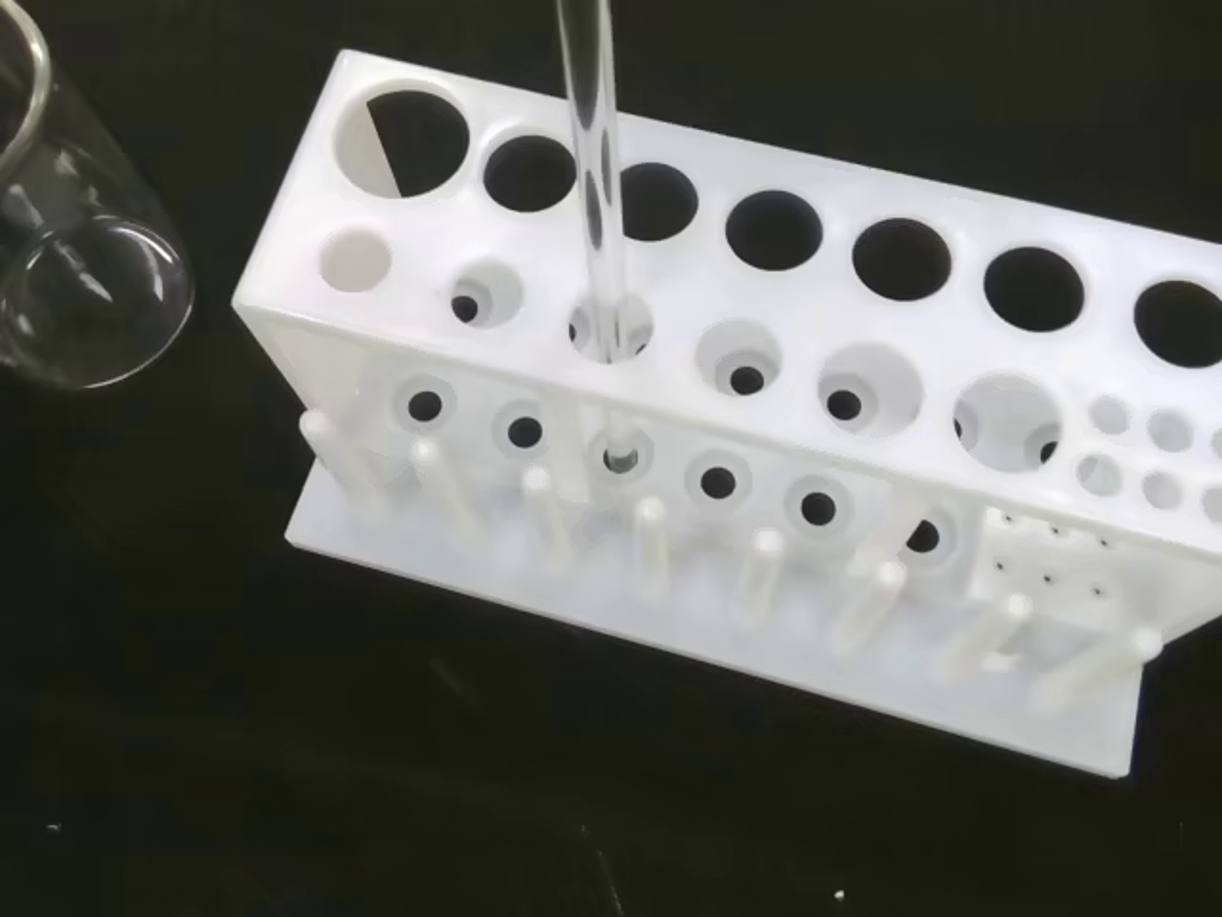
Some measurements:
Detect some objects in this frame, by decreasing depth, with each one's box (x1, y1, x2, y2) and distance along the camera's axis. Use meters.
- clear glass beaker: [0, 0, 195, 390]; 0.313 m
- white test tube rack: [235, 52, 1222, 776]; 0.238 m
- glass stirring rod: [556, 0, 638, 474]; 0.187 m

